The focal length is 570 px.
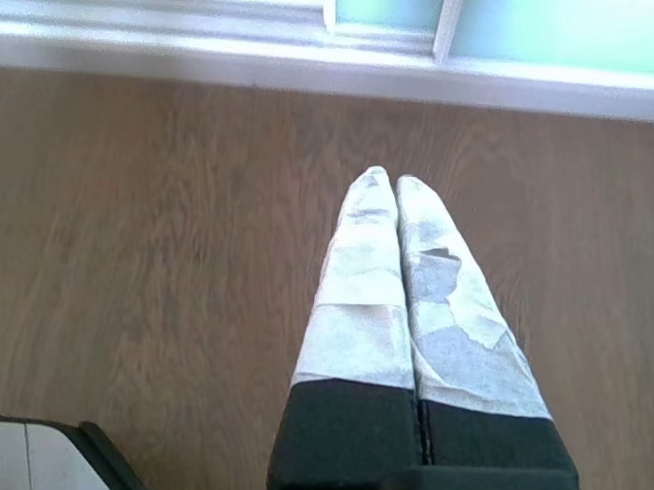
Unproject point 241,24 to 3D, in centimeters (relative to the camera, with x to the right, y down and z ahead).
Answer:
(-12.0, -31.0, 79.6)

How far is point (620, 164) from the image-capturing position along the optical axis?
0.805 m

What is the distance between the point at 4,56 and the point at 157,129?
26.1cm

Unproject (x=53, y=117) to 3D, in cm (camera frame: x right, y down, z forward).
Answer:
(-39.4, -18.4, 82.7)

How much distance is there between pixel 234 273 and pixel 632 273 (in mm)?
524

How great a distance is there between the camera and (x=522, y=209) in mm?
781

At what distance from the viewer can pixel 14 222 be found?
77.1cm

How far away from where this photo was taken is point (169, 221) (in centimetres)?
77.3

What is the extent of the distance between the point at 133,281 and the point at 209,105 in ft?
0.908

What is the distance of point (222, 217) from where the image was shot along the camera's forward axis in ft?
2.541

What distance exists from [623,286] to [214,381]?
1.761 ft

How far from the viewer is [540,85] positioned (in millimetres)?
782

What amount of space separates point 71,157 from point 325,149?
0.355m

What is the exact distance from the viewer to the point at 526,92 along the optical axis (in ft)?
2.636

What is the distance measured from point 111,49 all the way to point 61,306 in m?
0.364

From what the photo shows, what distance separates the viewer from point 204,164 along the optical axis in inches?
31.53

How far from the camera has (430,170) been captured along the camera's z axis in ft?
2.623

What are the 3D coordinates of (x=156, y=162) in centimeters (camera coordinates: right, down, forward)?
(-23.8, -11.6, 80.3)
